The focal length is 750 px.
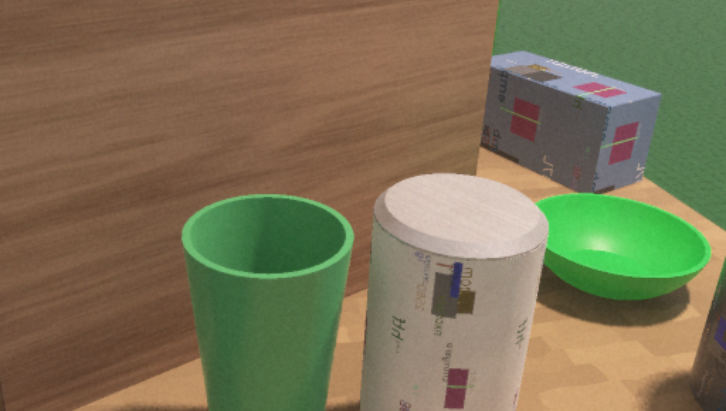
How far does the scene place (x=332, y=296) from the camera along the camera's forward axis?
283mm

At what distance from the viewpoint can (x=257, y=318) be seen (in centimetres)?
27.1

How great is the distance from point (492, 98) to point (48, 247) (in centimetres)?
43.3

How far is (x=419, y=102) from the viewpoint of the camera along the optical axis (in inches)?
16.81

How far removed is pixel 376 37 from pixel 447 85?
0.07 m

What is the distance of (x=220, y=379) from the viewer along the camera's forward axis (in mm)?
294

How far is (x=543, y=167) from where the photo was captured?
0.62 m

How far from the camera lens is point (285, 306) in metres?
0.27

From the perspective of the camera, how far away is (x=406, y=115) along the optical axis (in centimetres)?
42.4

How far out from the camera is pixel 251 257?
12.85 inches

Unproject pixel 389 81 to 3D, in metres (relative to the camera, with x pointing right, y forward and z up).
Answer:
(0.014, 0.405, 0.067)

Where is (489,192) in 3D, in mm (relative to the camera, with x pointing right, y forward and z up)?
(50, 306, 6)
